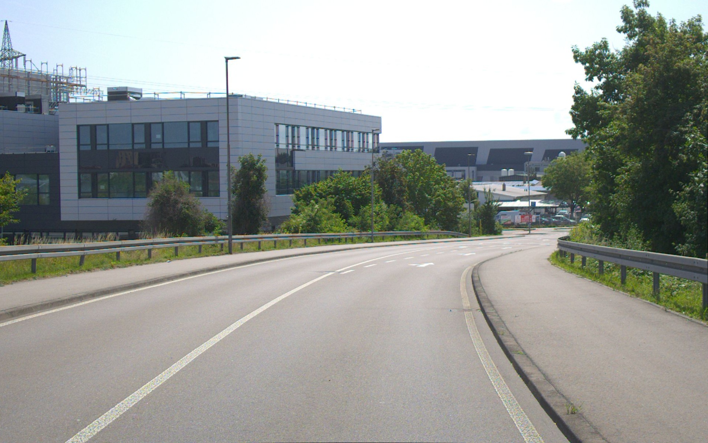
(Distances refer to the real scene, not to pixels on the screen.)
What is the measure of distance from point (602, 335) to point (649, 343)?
3.69 ft

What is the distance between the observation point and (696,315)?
16.6 metres

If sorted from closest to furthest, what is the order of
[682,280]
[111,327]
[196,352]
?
[196,352] → [111,327] → [682,280]

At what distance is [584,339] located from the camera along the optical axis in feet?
46.7

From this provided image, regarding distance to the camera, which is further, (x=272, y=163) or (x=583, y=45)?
(x=272, y=163)

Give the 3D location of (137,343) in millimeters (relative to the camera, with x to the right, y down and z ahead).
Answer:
(-2450, 1439, 14480)

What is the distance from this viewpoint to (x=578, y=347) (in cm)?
1351

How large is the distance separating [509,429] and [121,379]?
4.05 metres

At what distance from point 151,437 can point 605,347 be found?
6.25m

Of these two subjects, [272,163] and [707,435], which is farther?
[272,163]

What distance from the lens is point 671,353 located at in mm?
12596

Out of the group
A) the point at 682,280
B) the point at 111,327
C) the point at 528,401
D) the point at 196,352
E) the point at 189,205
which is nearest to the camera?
the point at 528,401

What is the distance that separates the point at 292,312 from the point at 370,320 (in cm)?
188

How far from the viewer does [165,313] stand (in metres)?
18.9

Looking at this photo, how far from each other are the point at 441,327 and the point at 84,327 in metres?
4.69

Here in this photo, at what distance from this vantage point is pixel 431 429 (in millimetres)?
8871

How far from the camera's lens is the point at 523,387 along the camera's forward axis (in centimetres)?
1103

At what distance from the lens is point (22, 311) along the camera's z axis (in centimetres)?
1790

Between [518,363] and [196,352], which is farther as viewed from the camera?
[196,352]

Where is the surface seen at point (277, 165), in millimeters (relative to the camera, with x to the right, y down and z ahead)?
(-4219, -2889, 71550)

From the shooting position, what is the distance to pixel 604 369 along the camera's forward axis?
37.7 ft

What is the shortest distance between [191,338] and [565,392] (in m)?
6.08

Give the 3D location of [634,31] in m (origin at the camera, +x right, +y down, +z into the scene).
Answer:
(11.92, -7.74, 53.28)
